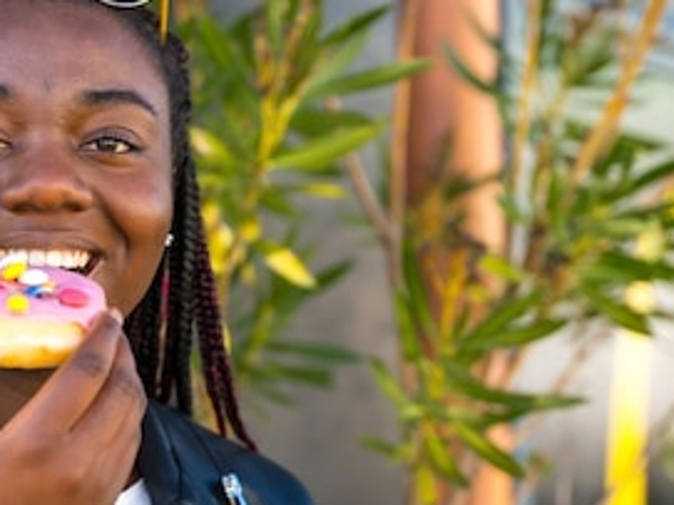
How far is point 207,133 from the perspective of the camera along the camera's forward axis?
9.67ft

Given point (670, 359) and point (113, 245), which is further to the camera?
point (670, 359)

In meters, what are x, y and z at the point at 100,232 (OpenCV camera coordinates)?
(-0.22, -0.02, 1.57)

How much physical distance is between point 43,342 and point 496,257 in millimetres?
1796

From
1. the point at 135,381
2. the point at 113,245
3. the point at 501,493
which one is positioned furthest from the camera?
the point at 501,493

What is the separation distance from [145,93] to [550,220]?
1484mm

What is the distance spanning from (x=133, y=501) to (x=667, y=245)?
1.77 meters

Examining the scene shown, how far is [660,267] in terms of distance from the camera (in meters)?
2.96

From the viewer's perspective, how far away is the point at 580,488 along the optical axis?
15.3 feet

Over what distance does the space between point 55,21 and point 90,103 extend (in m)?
0.10

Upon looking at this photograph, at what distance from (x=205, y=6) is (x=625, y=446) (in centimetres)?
194

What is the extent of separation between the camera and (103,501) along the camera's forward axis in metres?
1.23

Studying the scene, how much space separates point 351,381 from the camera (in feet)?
13.7

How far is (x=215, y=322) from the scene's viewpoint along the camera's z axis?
2.01 metres

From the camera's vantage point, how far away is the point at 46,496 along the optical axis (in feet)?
3.87

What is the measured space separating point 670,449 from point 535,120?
2.64 ft

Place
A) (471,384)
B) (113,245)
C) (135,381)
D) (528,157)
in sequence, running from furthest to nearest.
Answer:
(528,157)
(471,384)
(113,245)
(135,381)

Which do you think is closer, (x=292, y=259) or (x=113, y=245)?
(x=113, y=245)

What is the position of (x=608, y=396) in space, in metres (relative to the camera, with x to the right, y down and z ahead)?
(0.75, 0.40, 4.75)

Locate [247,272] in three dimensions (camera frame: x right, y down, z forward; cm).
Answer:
(-17, 4, 311)

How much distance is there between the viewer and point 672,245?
10.6ft

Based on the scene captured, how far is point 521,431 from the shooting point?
334cm

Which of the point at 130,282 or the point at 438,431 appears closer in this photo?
the point at 130,282
